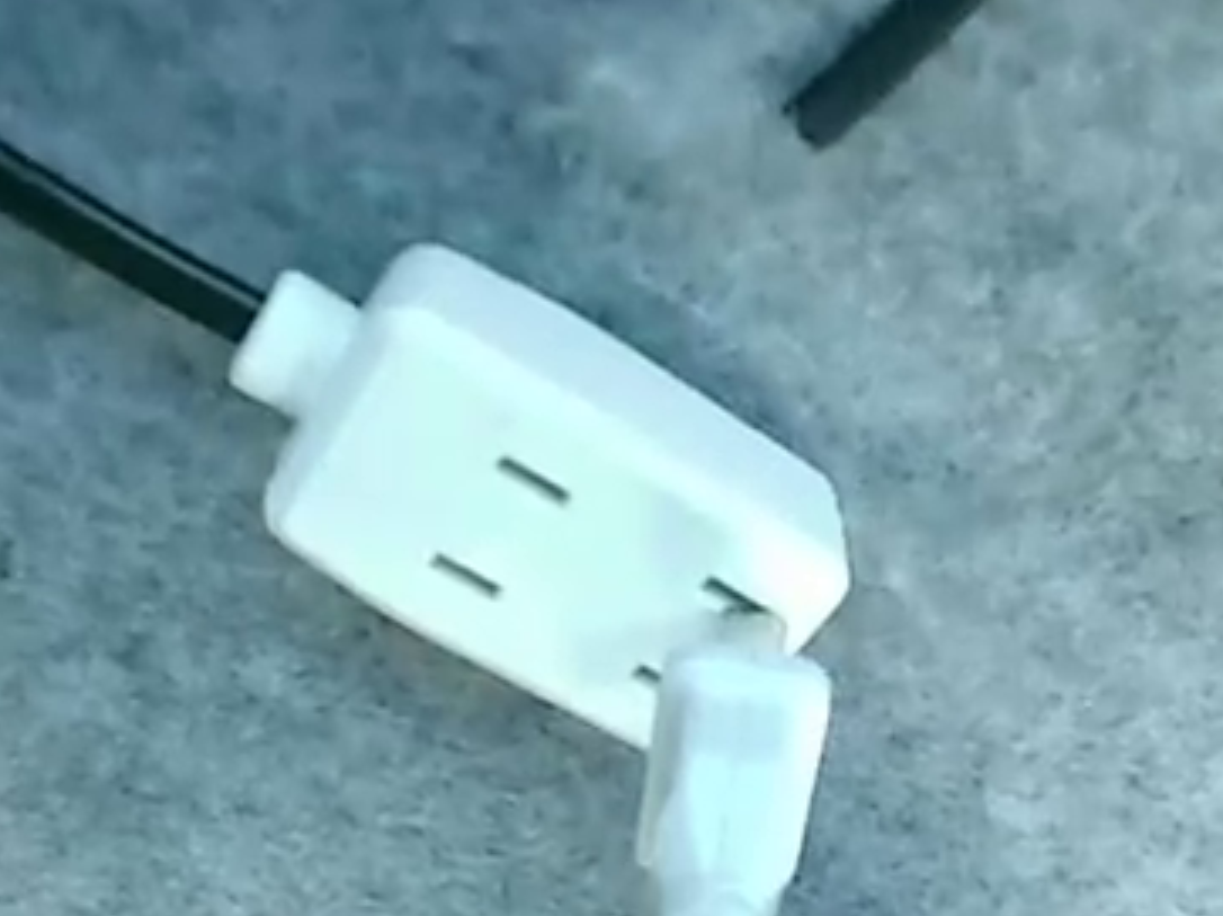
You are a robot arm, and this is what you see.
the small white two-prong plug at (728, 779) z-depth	5 inches.
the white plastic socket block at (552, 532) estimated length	2 inches.
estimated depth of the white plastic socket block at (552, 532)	6 inches.
